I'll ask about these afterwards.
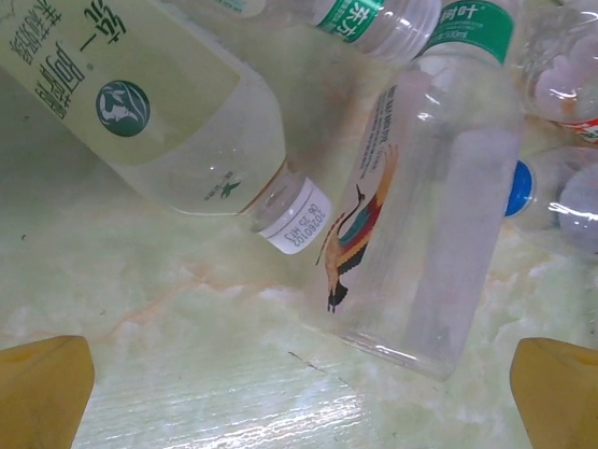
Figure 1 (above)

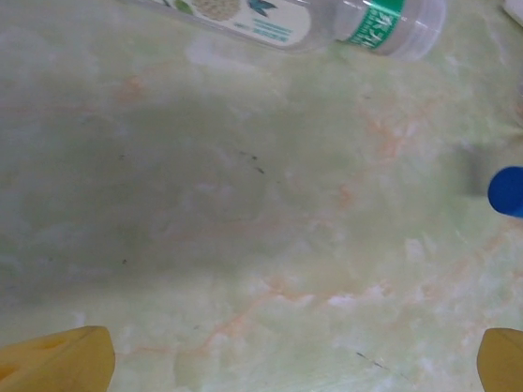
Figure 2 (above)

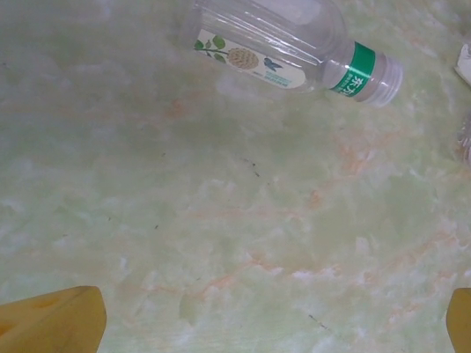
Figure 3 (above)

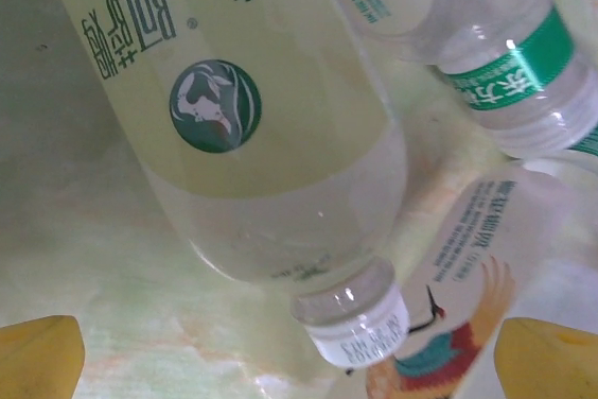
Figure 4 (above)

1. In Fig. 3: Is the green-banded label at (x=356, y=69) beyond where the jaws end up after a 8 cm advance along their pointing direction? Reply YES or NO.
YES
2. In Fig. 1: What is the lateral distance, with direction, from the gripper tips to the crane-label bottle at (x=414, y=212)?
That's 4.4 cm to the right.
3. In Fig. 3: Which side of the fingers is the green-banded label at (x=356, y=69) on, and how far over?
5.6 cm to the right or so.
